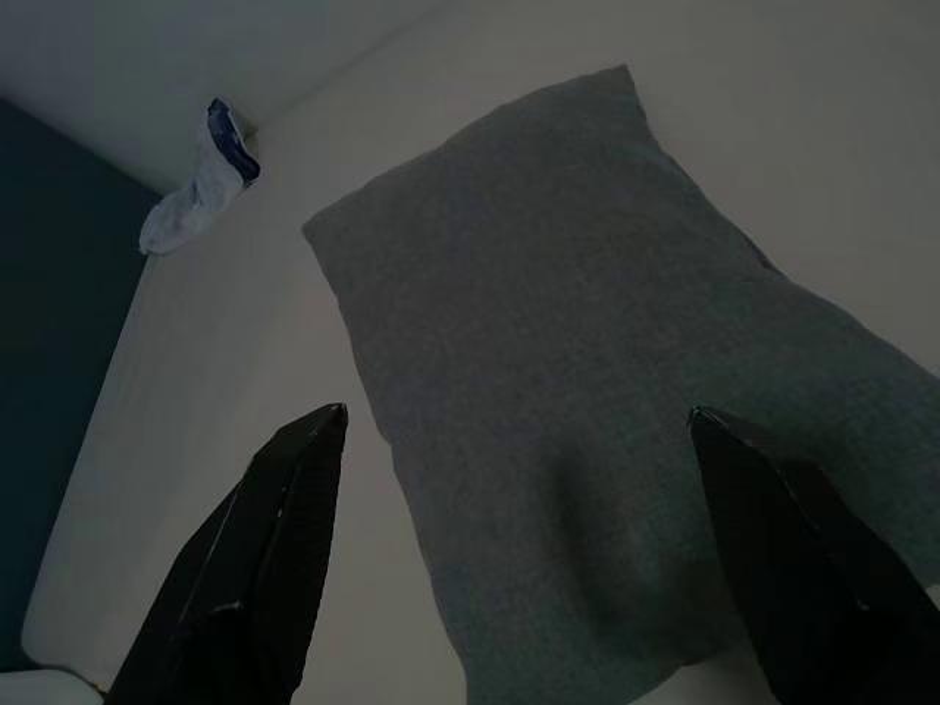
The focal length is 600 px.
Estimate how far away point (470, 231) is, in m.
0.288
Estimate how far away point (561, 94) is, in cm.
33.1
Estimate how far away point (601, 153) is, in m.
0.288
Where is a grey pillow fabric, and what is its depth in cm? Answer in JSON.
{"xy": [547, 293], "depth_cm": 24.8}
